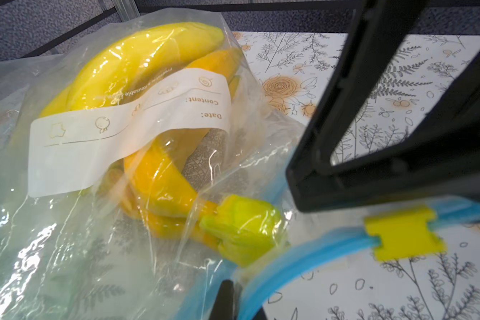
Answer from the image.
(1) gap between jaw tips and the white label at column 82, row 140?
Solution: 0.118 meters
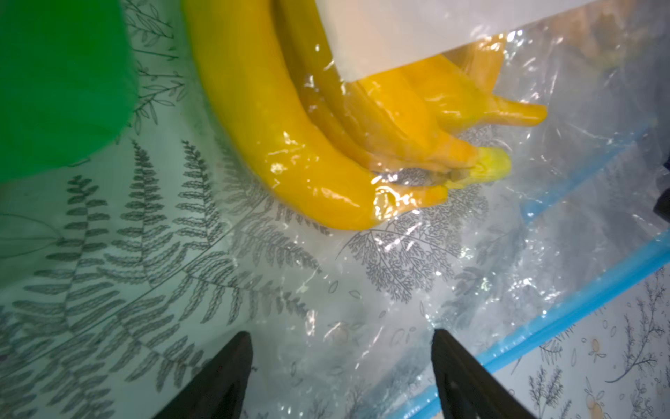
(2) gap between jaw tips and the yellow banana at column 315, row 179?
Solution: 0.061 meters
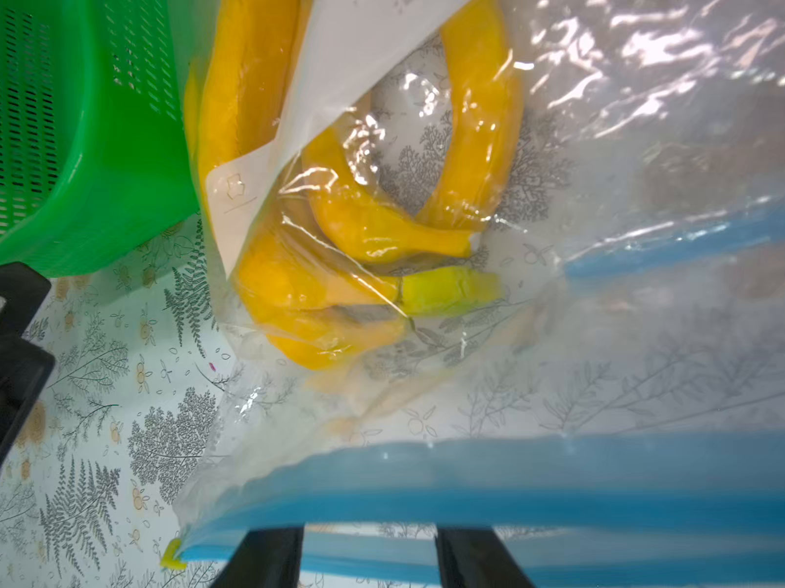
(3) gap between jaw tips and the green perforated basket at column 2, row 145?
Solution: 0.443 meters
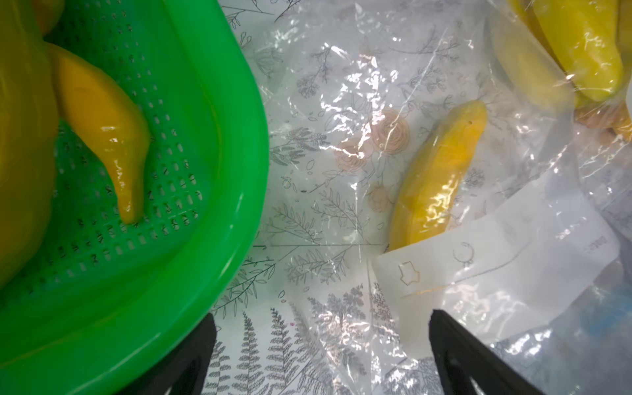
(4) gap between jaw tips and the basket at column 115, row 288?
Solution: 0.128 meters
